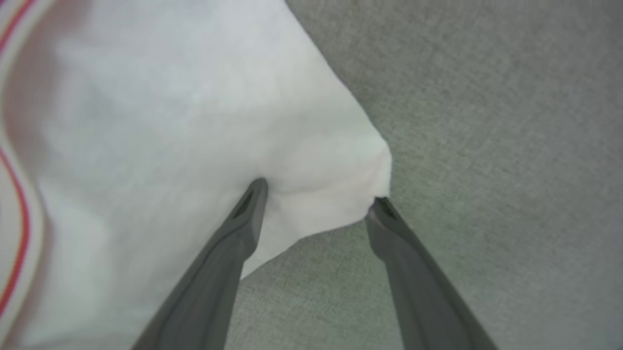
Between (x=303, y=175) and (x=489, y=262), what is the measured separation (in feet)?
0.34

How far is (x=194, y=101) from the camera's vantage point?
0.272 feet

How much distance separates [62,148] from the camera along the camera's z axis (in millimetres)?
84

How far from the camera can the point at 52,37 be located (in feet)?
0.23

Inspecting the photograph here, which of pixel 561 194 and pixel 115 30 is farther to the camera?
pixel 561 194

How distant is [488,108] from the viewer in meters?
0.09

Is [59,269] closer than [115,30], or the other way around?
[115,30]

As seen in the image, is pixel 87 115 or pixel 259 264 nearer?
pixel 87 115

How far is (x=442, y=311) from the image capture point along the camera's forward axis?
0.181ft

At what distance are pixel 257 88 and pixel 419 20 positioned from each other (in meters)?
0.06

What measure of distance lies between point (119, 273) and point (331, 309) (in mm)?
99

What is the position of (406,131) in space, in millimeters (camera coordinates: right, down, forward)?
(37, -16, 90)

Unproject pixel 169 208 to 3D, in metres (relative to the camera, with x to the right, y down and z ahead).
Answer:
(-0.058, 0.015, 0.096)

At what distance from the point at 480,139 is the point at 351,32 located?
0.214ft

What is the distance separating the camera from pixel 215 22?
0.07m

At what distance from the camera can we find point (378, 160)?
0.09 meters

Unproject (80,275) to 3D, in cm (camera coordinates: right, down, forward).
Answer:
(-10.3, 4.7, 10.2)

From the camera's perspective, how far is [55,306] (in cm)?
10.7

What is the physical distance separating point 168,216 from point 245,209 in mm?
38

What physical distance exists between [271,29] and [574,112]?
0.12 metres

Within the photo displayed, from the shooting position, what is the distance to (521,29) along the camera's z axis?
81 mm
